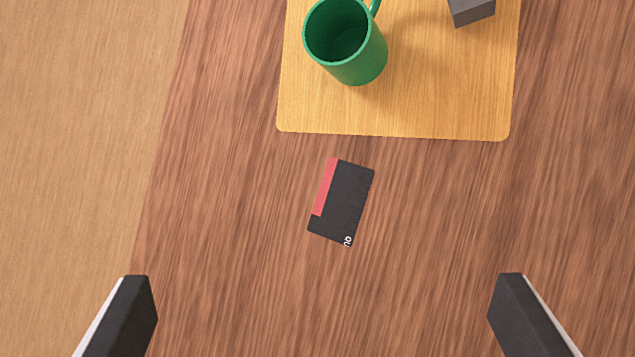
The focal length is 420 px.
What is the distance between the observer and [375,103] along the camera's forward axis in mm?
448

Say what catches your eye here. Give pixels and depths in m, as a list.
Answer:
- mug (343, 37): 0.460 m
- card (340, 200): 0.456 m

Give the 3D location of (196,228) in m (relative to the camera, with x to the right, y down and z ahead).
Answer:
(-0.148, 0.061, 0.520)

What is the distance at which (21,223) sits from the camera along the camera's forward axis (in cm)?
190.7

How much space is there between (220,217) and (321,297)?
0.507 feet

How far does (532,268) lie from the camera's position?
1.279 ft

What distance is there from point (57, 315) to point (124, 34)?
4.013 feet

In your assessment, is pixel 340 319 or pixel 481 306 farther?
pixel 340 319

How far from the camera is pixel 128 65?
1.73 meters

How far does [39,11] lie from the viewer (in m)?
1.93

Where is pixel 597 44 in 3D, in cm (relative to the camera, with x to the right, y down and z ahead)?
(25.1, -12.0, 38.0)

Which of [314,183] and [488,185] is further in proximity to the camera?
[314,183]

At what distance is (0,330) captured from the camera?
1.92 m

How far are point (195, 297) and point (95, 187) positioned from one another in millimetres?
1471

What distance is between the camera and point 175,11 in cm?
166.0

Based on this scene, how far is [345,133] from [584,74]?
22.8 centimetres

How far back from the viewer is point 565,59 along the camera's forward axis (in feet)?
1.27

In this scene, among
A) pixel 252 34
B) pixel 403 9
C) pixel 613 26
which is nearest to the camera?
pixel 613 26
